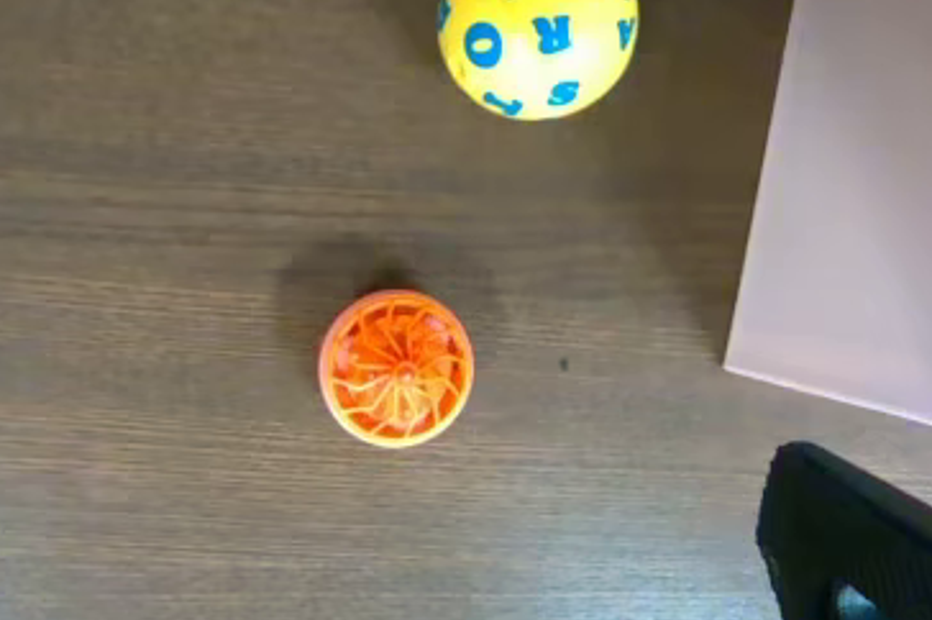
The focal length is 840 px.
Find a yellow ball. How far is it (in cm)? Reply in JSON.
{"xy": [536, 16], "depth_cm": 25.2}
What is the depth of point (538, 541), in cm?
30.6
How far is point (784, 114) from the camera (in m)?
0.325
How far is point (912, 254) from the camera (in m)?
0.249
